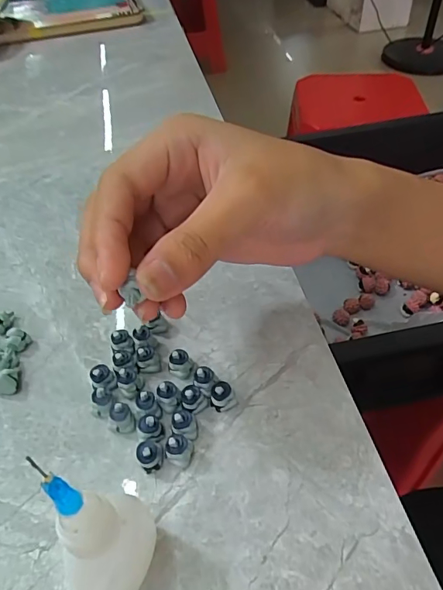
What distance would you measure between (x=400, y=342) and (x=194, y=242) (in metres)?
0.296

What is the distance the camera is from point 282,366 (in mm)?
227

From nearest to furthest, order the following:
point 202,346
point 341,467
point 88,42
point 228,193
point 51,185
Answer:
point 228,193 → point 341,467 → point 202,346 → point 51,185 → point 88,42

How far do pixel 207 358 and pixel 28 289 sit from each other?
123 millimetres

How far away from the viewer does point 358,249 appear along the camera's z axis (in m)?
0.224

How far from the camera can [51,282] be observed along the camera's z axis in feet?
0.901

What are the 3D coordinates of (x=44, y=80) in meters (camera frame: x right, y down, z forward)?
(-0.191, -0.232, 0.480)

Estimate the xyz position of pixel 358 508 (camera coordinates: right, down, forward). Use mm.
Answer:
(56, 87, 180)

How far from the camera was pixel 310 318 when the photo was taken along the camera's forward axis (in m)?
0.249

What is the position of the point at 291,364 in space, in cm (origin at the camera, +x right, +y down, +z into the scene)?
(3.6, 3.6, 22.8)

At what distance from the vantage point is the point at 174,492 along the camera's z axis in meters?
0.188

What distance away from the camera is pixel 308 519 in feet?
0.586

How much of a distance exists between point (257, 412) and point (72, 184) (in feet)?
0.783

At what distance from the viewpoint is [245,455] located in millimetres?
197

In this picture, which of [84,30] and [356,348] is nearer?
[356,348]

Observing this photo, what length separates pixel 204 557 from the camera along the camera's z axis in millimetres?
171

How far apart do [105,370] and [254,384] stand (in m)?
0.074

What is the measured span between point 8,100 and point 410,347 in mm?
460

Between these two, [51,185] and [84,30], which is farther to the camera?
[84,30]

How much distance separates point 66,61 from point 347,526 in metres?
0.549

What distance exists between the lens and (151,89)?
462mm

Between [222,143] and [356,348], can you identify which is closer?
[222,143]

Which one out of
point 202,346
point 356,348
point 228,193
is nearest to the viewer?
point 228,193
